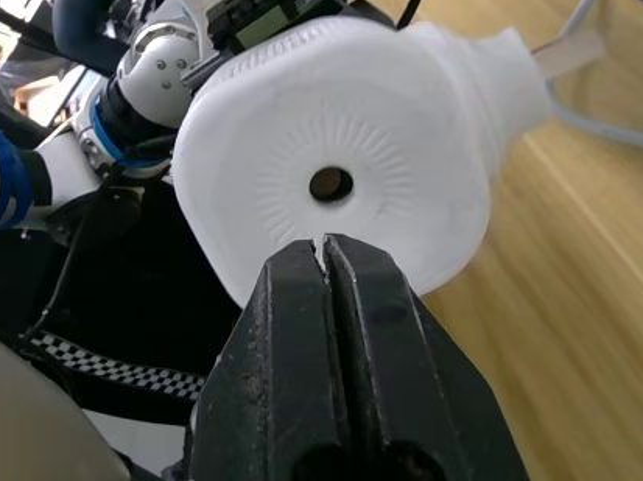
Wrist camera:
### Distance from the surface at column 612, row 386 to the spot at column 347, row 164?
Estimated: 22.1 cm.

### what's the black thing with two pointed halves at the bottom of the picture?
the gripper's jaws

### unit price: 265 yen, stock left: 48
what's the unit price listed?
the unit price is 265 yen.

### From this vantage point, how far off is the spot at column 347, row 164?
About 13.3 cm from the camera.

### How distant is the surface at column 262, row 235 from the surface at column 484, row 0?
Estimated: 38.6 cm.

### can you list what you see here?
a white plastic object with a hole, black gripper jaws, a robot arm, cables, a checkered strip, a wooden surface

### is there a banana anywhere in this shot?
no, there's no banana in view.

